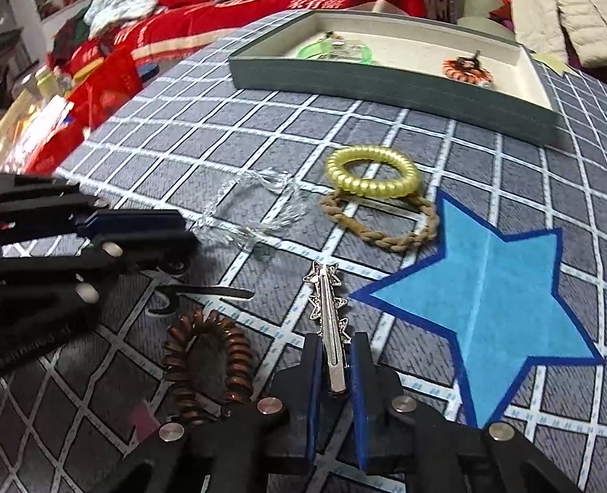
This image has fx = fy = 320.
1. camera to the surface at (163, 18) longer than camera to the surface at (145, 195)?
yes
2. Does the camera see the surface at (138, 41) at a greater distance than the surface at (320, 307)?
yes
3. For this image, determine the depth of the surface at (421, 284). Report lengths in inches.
5.6 inches
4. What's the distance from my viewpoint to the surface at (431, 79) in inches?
8.0 inches
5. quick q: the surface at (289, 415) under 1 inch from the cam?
no
